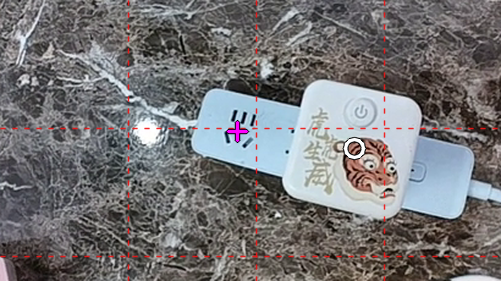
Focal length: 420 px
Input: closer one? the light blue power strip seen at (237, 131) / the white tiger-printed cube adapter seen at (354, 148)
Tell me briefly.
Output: The white tiger-printed cube adapter is closer to the camera.
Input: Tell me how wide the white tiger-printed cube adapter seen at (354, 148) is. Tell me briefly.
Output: Just about 5.4 centimetres.
